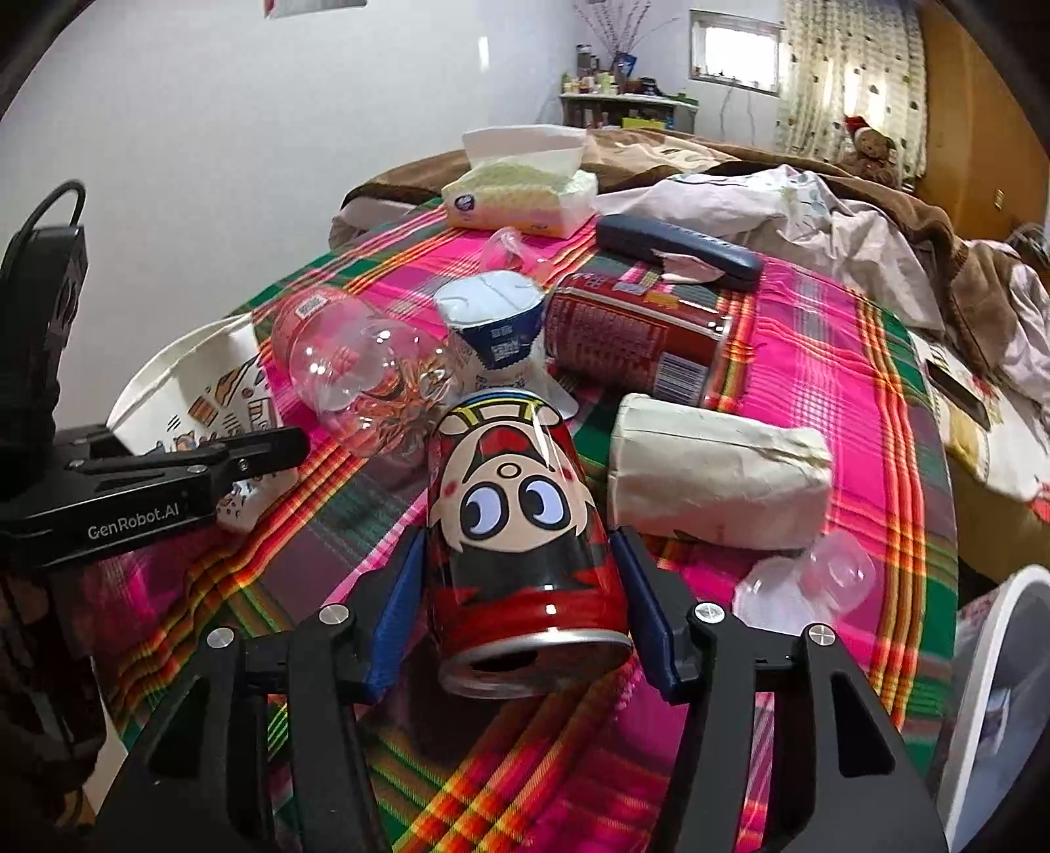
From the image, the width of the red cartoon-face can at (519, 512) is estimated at 4.7 cm.
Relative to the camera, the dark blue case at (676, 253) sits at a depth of 27.7 cm.
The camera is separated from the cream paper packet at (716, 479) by 12.4 cm.
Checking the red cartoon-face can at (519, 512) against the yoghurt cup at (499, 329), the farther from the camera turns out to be the yoghurt cup.
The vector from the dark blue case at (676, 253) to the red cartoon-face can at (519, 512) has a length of 27.3 cm.
